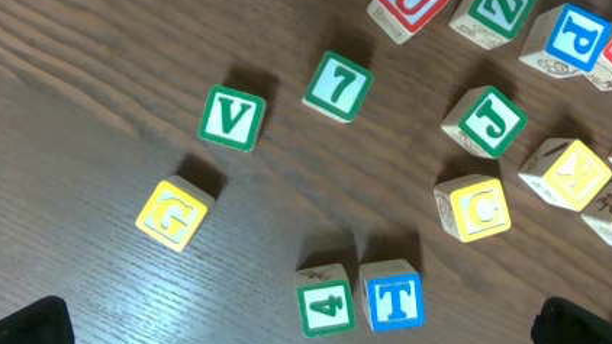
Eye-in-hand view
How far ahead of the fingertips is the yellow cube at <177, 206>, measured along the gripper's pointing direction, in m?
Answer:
0.148 meters
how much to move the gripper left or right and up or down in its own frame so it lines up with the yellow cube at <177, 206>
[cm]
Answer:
left: 6.6 centimeters, then down: 6.4 centimeters
